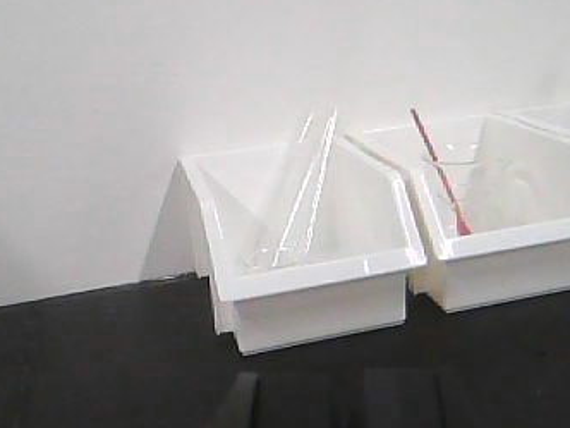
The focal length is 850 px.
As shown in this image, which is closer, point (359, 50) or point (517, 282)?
point (517, 282)

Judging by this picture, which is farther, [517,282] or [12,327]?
[12,327]

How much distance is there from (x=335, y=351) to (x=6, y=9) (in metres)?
0.40

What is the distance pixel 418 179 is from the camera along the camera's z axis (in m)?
0.64

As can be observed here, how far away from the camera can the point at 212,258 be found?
599 mm

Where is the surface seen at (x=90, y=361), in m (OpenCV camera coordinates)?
(-0.145, 0.111, 0.648)

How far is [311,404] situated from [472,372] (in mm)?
477

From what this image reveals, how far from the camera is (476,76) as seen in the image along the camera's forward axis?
0.83 meters

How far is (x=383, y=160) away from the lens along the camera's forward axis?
2.312 ft

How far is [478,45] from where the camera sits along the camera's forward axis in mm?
823

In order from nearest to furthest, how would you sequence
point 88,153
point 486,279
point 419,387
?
1. point 419,387
2. point 486,279
3. point 88,153

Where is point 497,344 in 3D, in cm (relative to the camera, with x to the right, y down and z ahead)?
(15.0, 9.3, 59.1)

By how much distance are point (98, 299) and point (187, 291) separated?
0.08 meters

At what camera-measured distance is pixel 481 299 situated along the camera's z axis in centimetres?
65.4

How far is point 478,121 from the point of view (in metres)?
0.83

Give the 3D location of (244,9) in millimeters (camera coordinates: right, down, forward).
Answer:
(-36, -184, 766)

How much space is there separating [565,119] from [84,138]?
47.5cm

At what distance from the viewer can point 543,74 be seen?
84.6cm

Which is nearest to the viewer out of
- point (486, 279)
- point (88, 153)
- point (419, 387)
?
point (419, 387)

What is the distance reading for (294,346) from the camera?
2.060 ft

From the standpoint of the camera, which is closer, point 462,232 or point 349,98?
point 462,232

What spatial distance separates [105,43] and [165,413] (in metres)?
0.35

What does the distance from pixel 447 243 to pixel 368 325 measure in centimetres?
8.7
